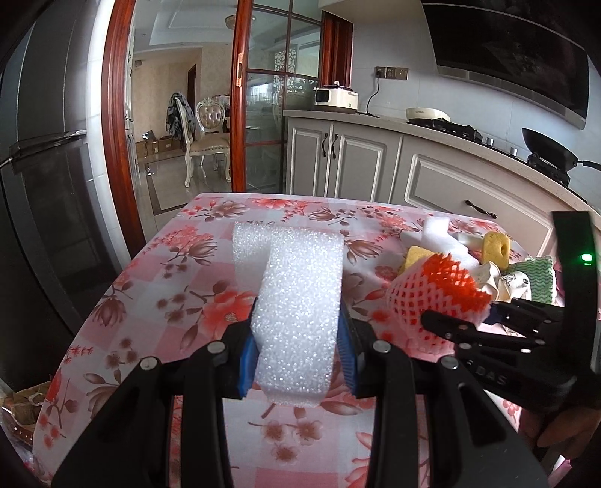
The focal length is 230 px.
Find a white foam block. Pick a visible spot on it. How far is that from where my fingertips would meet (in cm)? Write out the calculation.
Where the fingertips would meet: pixel (298, 307), depth ≈ 13.1 cm
White foam block: pixel (295, 315), depth ≈ 9.0 cm
Forward = object depth − fingertip depth = 9.0 − 13.1 = -4.1 cm
Right of the fingertips ≈ -0.1 cm
Down from the fingertips ≈ -0.7 cm
Distance = √(forward² + right² + down²) = √((-4.1)² + (-0.1)² + (-0.7)²) = 4.2 cm
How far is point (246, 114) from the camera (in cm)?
126.4
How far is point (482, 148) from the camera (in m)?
0.509
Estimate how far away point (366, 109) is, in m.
1.393
